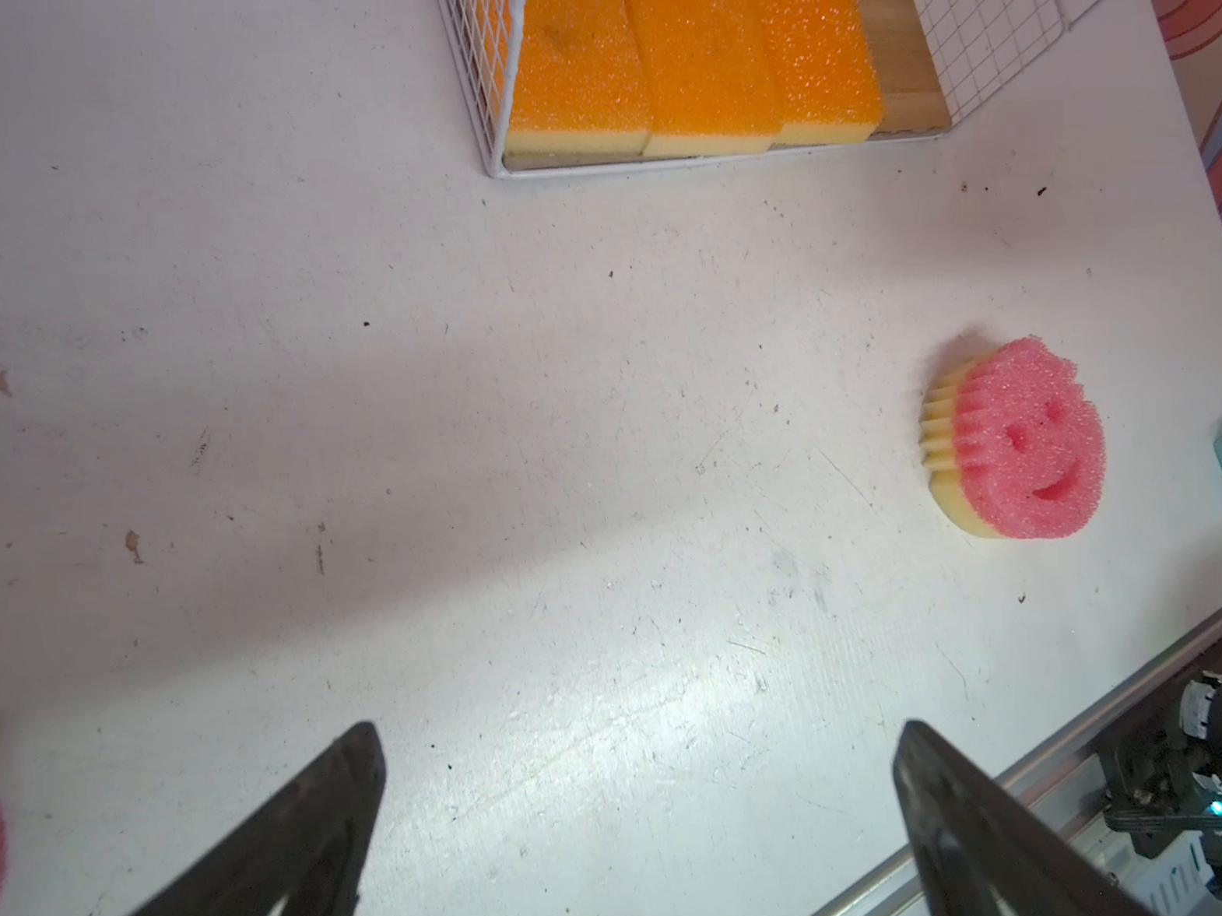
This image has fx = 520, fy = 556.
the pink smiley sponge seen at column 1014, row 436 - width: 11 cm
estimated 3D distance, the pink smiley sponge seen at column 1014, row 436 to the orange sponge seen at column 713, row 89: 23 cm
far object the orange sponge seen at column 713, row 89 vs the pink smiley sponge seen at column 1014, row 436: the pink smiley sponge
